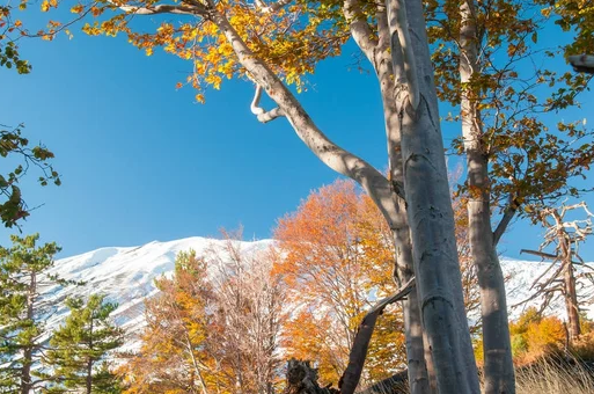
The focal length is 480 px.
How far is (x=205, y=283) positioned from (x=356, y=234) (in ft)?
18.0

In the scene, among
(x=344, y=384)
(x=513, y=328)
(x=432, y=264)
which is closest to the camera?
(x=432, y=264)

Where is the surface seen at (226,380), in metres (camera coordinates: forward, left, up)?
(14.91, 2.19, -5.71)

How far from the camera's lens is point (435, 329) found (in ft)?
8.31

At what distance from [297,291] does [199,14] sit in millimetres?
12166

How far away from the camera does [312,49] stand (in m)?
6.10

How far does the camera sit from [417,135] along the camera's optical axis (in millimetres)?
2945

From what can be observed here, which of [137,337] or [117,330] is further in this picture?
[117,330]

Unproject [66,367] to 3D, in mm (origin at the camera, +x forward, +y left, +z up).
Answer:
(21585, 10325, -7659)

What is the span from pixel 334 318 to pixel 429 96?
13738mm

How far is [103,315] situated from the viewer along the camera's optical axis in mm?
22408

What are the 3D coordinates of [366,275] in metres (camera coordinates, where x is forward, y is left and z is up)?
(15.91, -2.33, -2.61)

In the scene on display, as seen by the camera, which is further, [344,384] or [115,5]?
[115,5]

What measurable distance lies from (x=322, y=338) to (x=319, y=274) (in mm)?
2163

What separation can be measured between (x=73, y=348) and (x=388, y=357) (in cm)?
1442

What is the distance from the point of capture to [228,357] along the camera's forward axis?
14.4 meters

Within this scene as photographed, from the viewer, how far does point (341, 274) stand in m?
16.1

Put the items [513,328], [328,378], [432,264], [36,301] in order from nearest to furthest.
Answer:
[432,264], [328,378], [513,328], [36,301]

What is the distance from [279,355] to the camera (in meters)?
15.1

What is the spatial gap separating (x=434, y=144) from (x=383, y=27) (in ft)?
6.85

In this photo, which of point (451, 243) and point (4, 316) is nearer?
point (451, 243)

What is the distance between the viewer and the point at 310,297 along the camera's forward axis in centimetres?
1639

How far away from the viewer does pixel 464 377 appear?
248cm
